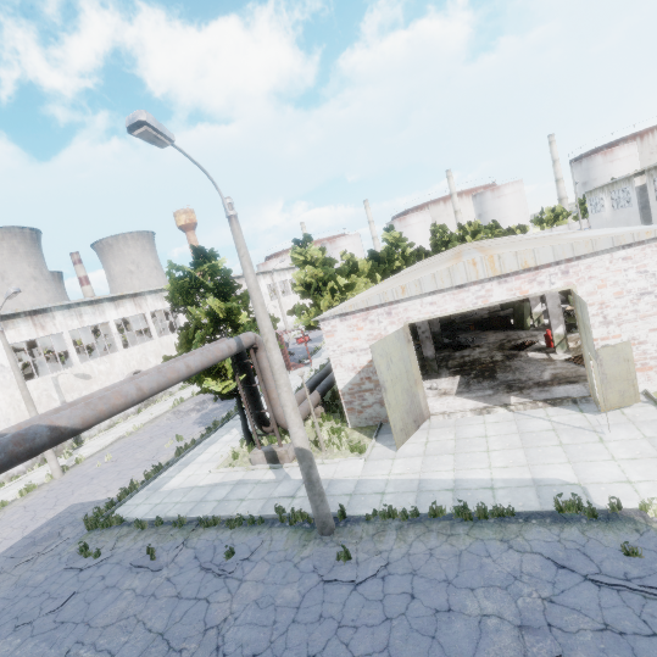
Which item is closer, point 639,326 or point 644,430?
point 644,430

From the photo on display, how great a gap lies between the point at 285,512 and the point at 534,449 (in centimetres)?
765

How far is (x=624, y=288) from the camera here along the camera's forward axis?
1294 cm

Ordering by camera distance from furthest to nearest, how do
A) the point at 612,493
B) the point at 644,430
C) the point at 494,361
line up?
the point at 494,361 > the point at 644,430 > the point at 612,493

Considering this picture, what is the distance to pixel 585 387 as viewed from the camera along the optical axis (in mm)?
14716

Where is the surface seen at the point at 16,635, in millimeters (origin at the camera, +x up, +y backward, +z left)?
(-7860, -9443, 7978)

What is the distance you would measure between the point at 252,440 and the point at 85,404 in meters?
10.0

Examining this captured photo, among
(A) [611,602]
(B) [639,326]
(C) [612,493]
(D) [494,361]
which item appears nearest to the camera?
(A) [611,602]

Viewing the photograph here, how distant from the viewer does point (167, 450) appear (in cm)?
2057

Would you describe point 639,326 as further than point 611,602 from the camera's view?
Yes

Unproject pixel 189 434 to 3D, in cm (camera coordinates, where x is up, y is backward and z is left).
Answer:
(-624, -2231, 815)

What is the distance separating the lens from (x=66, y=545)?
13309 millimetres

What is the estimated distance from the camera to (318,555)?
950 cm

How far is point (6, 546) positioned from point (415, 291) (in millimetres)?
18500

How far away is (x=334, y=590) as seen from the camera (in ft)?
27.5

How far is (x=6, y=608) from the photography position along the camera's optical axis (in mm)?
10621

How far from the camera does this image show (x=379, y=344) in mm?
13628

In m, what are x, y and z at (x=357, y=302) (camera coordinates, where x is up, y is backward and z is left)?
(0.98, -15.49, -1.12)

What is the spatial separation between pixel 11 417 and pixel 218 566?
840 inches

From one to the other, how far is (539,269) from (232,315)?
12015 millimetres

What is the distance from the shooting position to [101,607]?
9.68 metres

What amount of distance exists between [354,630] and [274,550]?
3477 millimetres

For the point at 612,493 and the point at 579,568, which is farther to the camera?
the point at 612,493
